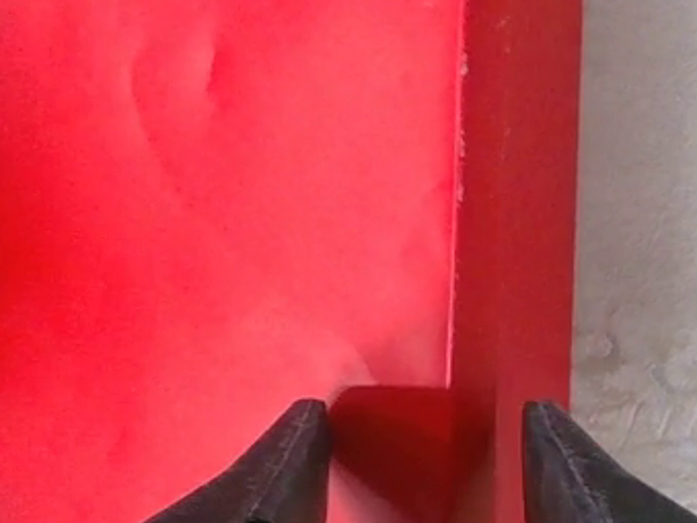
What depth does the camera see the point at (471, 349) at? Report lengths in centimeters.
Approximately 14.0 cm.
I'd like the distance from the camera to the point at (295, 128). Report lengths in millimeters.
It's about 151 mm away.
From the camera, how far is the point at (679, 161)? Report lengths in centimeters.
Around 18.8 cm.
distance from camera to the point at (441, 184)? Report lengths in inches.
That's 5.4 in.
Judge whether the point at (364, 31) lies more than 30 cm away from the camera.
no
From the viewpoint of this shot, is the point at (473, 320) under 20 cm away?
yes
